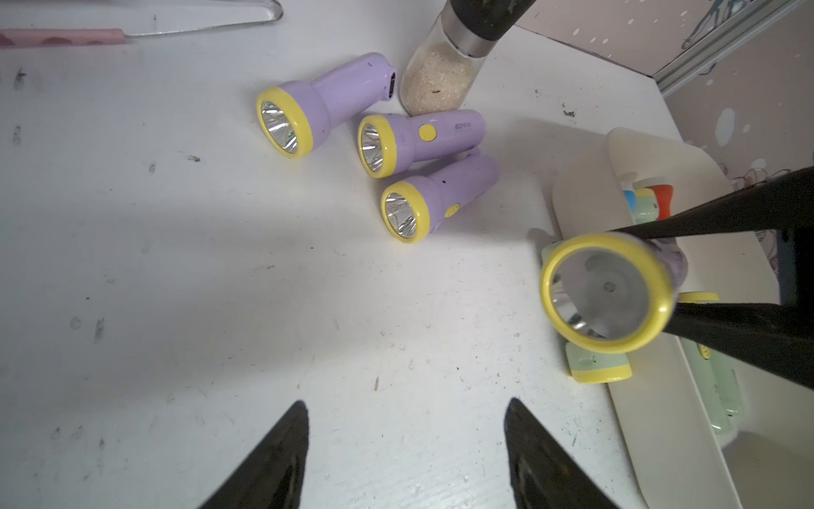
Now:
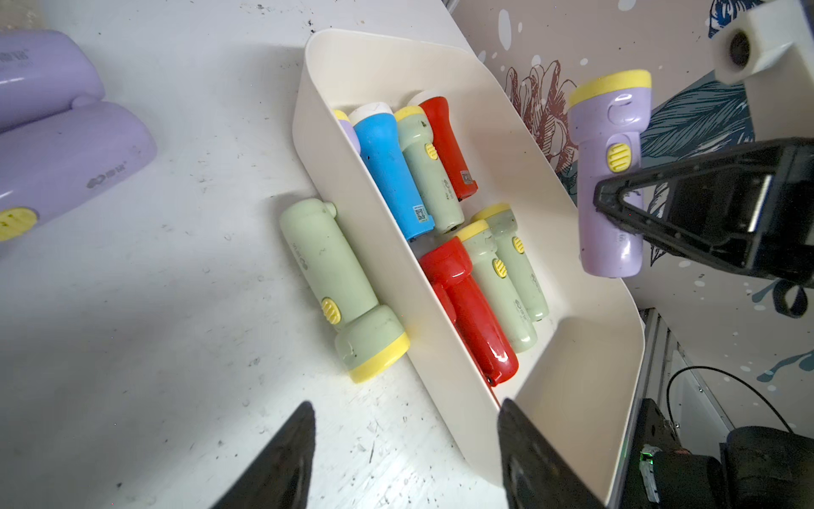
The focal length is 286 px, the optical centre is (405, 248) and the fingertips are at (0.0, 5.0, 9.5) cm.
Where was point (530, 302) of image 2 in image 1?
[726, 394]
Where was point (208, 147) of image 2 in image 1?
[504, 185]
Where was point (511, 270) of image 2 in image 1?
[715, 356]
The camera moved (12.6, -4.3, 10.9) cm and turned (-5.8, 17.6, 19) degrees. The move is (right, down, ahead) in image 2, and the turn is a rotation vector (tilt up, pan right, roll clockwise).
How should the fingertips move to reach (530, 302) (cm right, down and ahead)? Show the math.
In image 1: (726, 394)
Lens distortion: small
Without the rotation = (726, 394) rotated by (5.8, -17.6, -19) degrees = (587, 260)
Disparity in x = 587 - 530 = 57 px
Pixels from centre = 587 - 405 = 182 px
Depth = (focal length × move right - pixels from centre × move ahead) / disparity = (286 × 12.6 - 182 × 10.9) / 57 = (3603.6 - 1983.8) / 57 = 1619.8 / 57 = 28.4 cm
Right of the camera ≈ 12.5 cm
Down from the camera ≈ 5.0 cm
From the fingertips = (right, down, depth) - fingertips = (12.5, 5.0, 28.4) - (0.0, 5.0, 9.5) = (12.5, 0.0, 18.9) cm
Between the fingers? no
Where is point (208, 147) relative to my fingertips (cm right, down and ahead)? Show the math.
In image 1: (504, 185)
Lens distortion: small
Without the rotation = (504, 185) rotated by (5.8, -17.6, -19) degrees = (386, 143)
Disparity in x = 386 - 208 = 178 px
Pixels from centre = 386 - 405 = -19 px
Depth = (focal length × move right - pixels from centre × move ahead) / disparity = (286 × 12.6 - (-19) × 10.9) / 178 = (3603.6 - (-207.1)) / 178 = 3810.7 / 178 = 21.4 cm
Right of the camera ≈ -14.7 cm
Down from the camera ≈ -7.1 cm
From the fingertips = (right, down, depth) - fingertips = (-14.7, -7.1, 21.4) - (0.0, 5.0, 9.5) = (-14.7, -12.1, 11.9) cm
Between the fingers? no
